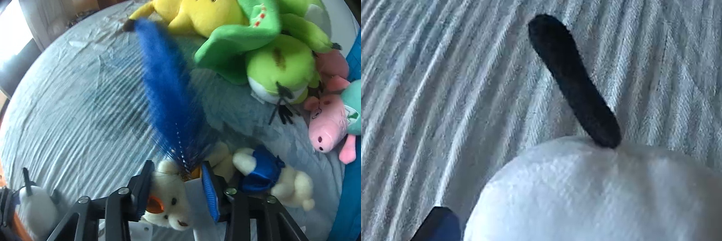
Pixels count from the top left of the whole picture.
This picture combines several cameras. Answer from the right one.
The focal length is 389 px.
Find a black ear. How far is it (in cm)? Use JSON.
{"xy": [573, 86], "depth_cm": 8.1}
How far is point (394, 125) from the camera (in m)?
0.14
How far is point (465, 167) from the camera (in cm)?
13.4
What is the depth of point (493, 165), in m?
0.13
